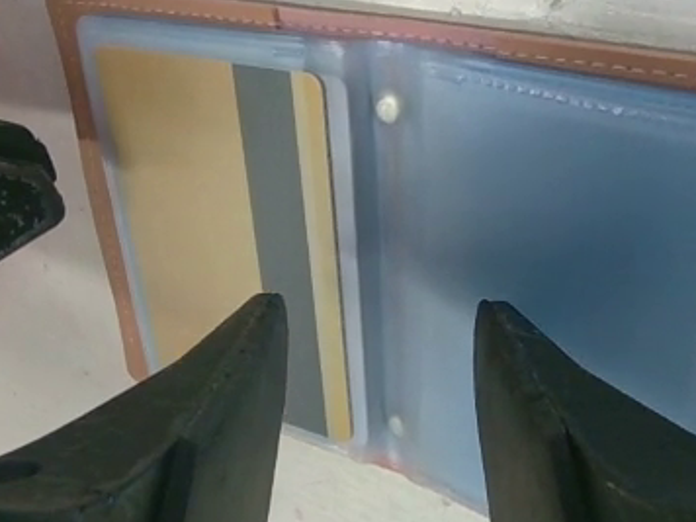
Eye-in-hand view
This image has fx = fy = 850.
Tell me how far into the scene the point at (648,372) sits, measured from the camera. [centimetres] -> 14 centimetres
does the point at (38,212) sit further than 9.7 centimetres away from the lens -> Yes
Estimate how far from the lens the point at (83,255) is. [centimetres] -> 23 centimetres
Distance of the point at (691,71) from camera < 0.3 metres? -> Yes
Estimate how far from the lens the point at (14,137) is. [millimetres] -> 177 millimetres
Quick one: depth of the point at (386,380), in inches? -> 7 inches
